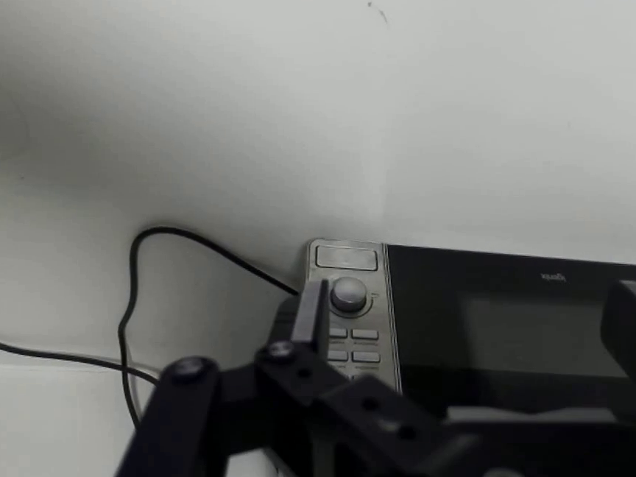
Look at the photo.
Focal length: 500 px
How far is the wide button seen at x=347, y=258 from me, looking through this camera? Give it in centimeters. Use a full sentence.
The wide button seen at x=347, y=258 is at a depth of 49.0 centimetres.

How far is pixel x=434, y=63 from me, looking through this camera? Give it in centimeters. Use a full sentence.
Pixel x=434, y=63 is at a depth of 38.0 centimetres.

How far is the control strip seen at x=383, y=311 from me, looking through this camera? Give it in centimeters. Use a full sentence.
The control strip seen at x=383, y=311 is at a depth of 45.0 centimetres.

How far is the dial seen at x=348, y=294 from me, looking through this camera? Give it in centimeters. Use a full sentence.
The dial seen at x=348, y=294 is at a depth of 44.6 centimetres.

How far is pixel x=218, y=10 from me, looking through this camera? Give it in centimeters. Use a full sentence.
Pixel x=218, y=10 is at a depth of 35.8 centimetres.

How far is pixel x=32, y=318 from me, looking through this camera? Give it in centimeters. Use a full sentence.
Pixel x=32, y=318 is at a depth of 63.2 centimetres.

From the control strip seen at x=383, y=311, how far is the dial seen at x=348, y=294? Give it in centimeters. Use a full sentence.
The estimated distance from the dial seen at x=348, y=294 to the control strip seen at x=383, y=311 is 3.6 centimetres.

